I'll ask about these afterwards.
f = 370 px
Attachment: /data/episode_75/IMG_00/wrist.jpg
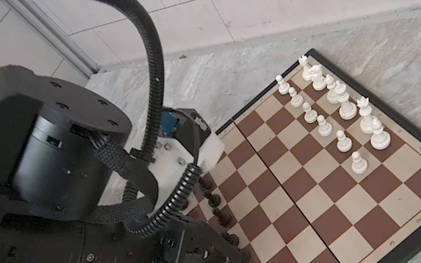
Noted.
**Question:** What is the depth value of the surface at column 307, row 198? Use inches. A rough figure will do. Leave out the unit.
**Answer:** 15

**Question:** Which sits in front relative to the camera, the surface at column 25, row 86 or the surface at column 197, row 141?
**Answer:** surface at column 25, row 86

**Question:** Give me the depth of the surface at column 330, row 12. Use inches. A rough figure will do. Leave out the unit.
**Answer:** 22

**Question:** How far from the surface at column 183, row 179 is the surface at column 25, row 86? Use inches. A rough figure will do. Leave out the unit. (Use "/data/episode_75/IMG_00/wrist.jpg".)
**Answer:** 4

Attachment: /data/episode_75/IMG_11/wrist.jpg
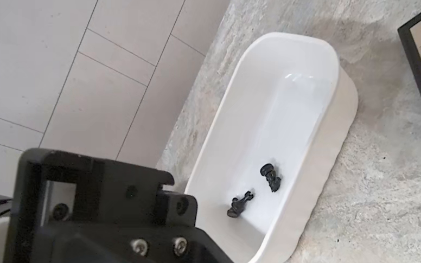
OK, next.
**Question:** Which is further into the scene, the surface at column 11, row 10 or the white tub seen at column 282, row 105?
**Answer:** surface at column 11, row 10

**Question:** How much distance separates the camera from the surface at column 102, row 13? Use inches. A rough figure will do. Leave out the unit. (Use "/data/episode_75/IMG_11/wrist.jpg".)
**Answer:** 26

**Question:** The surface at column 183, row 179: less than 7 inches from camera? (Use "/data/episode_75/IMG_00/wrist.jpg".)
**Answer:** No.

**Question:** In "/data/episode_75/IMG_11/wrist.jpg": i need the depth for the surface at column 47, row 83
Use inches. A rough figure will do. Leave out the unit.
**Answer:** 26

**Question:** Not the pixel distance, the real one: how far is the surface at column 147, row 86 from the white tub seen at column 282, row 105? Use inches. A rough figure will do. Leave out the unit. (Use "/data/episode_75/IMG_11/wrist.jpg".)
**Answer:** 13

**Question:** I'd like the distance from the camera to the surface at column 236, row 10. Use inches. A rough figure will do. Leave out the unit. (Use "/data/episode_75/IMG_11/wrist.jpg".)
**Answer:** 25

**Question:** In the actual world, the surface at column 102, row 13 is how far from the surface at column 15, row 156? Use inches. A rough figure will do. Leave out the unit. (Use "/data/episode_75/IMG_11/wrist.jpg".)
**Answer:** 10

